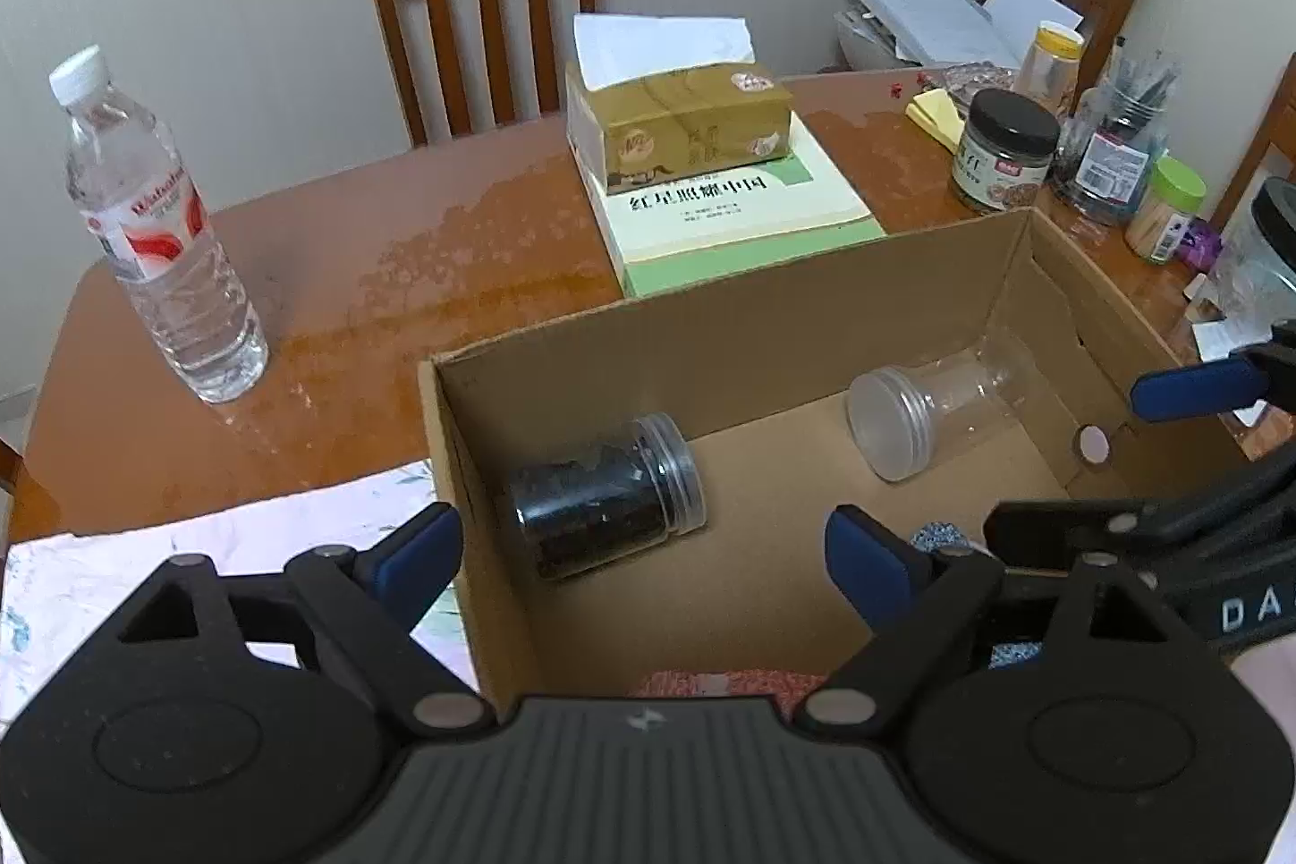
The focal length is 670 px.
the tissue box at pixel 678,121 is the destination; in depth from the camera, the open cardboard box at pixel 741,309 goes farther
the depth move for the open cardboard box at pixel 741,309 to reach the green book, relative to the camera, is farther
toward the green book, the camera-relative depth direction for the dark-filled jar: farther
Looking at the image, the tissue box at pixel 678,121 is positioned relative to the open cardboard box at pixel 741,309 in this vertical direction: up.
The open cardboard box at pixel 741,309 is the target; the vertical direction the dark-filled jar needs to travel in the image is up.
